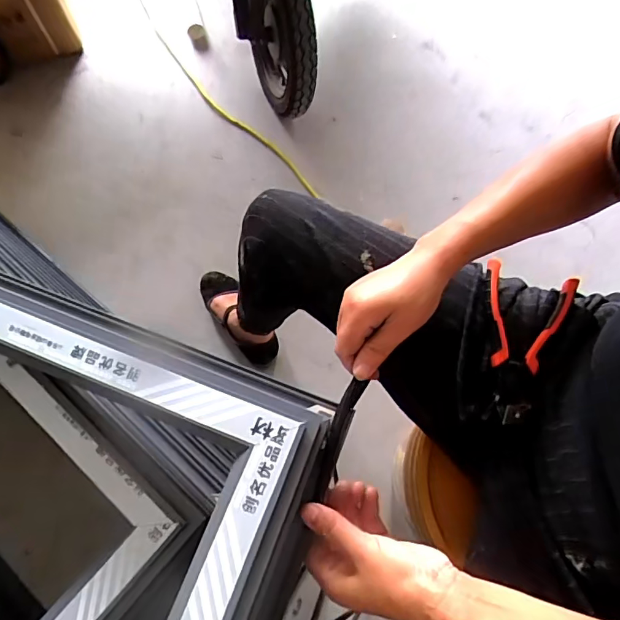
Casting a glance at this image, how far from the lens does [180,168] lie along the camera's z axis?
116.1 centimetres

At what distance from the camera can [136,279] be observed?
1.01 metres

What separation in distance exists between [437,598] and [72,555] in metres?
0.81

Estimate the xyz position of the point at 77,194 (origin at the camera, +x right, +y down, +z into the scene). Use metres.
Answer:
(-0.545, -0.271, 1.079)

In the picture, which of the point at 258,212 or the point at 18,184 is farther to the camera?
the point at 18,184

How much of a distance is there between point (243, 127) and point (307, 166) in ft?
0.78

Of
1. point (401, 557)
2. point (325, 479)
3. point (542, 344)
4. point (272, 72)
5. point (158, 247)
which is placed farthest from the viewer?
point (272, 72)

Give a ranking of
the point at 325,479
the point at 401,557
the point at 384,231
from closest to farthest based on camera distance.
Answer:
the point at 401,557 → the point at 325,479 → the point at 384,231

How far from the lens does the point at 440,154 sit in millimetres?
1134

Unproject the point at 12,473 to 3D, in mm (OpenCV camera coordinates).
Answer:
(-576, 317, 892)

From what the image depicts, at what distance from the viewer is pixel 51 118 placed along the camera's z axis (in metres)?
1.18

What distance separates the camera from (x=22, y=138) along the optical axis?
1.19 m

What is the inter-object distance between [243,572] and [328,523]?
0.270ft

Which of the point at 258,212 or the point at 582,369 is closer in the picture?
the point at 582,369

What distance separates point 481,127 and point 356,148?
0.33 metres

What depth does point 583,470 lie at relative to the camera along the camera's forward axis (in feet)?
1.24

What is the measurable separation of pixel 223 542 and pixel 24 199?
1116 mm

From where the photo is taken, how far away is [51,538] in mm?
868

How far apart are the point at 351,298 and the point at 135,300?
28.57 inches

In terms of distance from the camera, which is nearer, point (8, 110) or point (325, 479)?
point (325, 479)

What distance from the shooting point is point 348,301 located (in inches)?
15.60

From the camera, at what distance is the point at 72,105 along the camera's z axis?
1229 mm

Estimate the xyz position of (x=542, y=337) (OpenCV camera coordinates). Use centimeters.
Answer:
(23.3, 2.8, 46.5)
